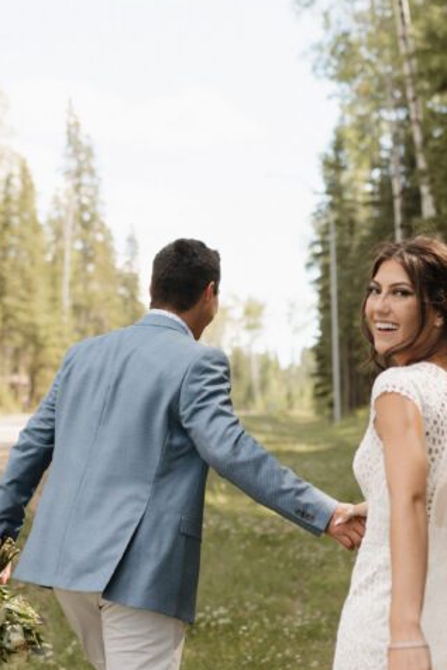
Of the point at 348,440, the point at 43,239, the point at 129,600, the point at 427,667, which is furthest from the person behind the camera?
the point at 43,239

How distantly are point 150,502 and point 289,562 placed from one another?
376 inches

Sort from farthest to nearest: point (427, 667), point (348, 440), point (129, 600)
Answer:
point (348, 440)
point (129, 600)
point (427, 667)

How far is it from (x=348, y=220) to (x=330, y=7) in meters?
25.1

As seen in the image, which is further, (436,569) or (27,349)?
(27,349)

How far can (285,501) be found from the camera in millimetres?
4268

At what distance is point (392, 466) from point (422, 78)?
64.6ft

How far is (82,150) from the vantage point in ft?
233

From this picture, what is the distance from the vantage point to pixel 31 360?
214ft

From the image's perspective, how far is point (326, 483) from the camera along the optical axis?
70.7 feet

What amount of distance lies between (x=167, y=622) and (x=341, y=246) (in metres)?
51.3

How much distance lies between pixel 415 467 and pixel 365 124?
33.0 metres

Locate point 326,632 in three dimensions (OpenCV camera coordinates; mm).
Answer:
(890, 2550, 10126)

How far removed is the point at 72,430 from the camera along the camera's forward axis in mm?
4730

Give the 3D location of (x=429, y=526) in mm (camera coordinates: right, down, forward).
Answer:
(607, 564, 3432)

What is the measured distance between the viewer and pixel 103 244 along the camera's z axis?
74573 mm

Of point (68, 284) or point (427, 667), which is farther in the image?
point (68, 284)

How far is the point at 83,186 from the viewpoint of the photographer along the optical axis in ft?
232

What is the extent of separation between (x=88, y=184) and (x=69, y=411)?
221ft

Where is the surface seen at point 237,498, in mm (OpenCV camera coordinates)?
(260, 2848, 20616)

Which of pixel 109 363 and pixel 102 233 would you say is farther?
pixel 102 233

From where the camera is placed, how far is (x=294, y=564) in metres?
13.7

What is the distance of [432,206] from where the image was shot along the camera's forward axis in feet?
80.0
